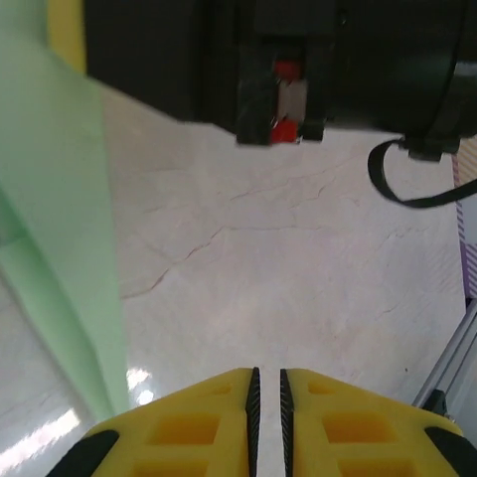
In the photo, the thin pale-green paper sheet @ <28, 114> is found to the left of the gripper.
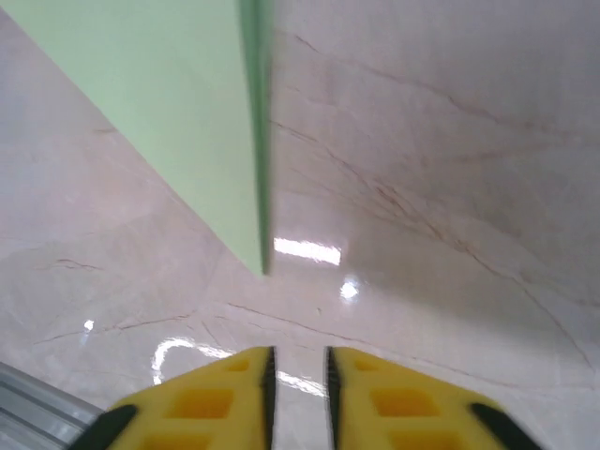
In the photo, the pale green paper sheet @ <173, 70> is found to the left of the gripper.
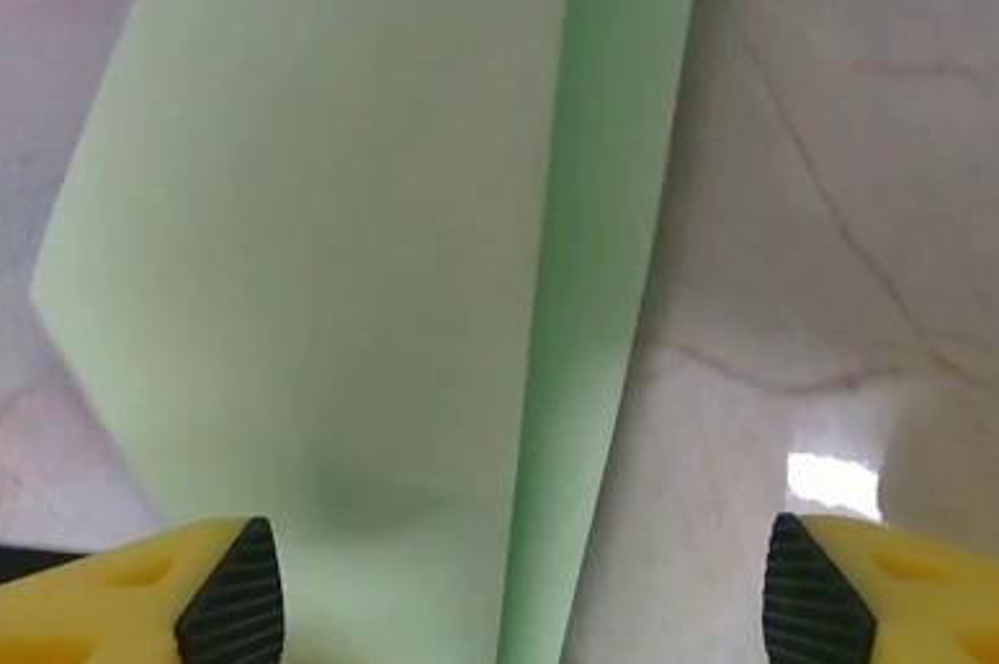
In the photo, the pale green paper sheet @ <292, 266> is found to the left of the gripper.
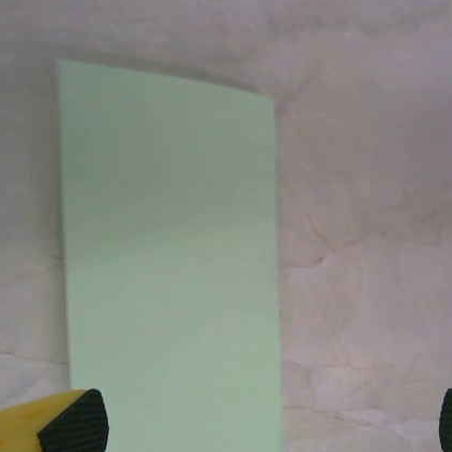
In the photo, the green paper sheet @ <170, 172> is found to the left of the gripper.
